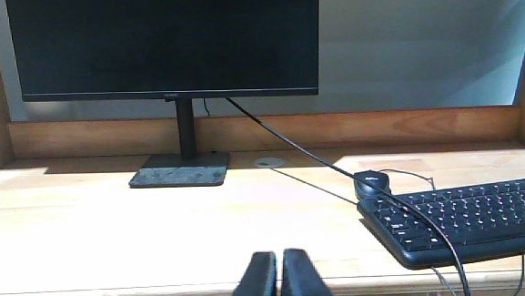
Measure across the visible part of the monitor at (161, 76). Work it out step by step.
True size ≈ 52.5 cm
Opposite edges: (18, 76), (318, 76)
Size in the image = 318 − 18 = 300 px
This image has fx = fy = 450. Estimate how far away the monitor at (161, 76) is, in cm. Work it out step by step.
Depth = focal length × true size / size in the image = 450 × 52.5 / 300 = 78.8 cm
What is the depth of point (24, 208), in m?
0.741
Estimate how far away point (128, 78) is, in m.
0.799
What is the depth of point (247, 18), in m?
0.800
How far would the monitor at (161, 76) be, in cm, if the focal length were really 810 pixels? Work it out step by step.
Depth = focal length × true size / size in the image = 810 × 52.5 / 300 = 141.8 cm
